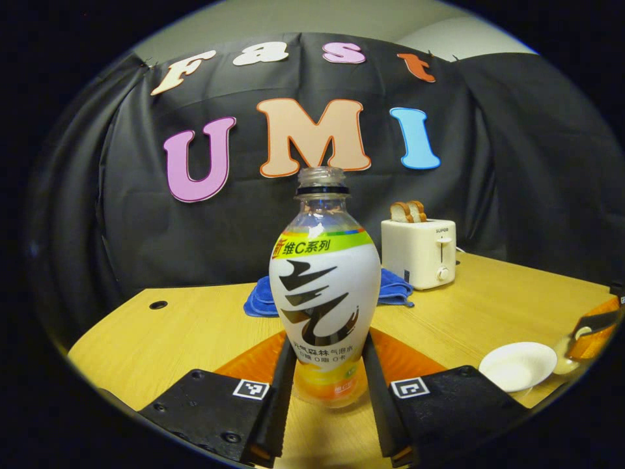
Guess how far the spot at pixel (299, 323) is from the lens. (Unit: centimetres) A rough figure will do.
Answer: 9 centimetres.
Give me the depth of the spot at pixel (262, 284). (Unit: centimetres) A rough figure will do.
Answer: 45 centimetres.
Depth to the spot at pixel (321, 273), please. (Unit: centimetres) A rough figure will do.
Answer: 9 centimetres.
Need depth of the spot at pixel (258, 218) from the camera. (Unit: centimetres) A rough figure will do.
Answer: 61 centimetres.
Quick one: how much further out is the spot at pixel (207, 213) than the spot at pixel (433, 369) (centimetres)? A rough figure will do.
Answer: 51 centimetres.
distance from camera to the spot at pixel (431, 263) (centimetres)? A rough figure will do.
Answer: 38 centimetres.
